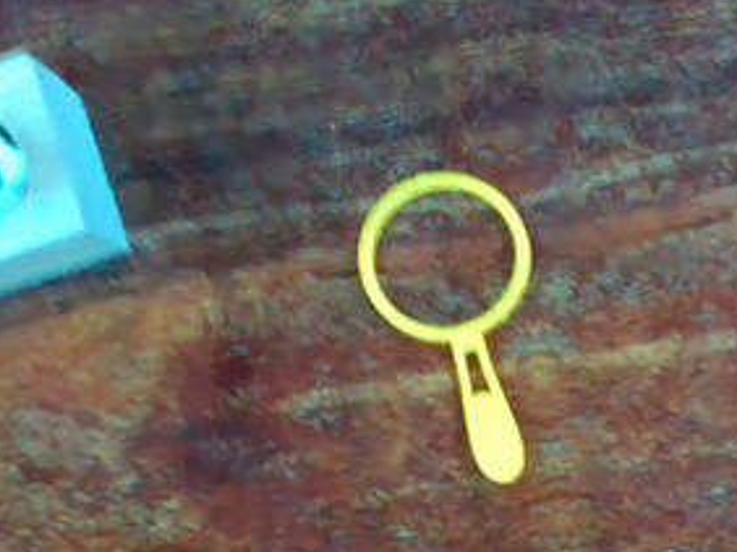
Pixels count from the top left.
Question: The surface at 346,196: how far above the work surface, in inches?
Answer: 0.0 inches

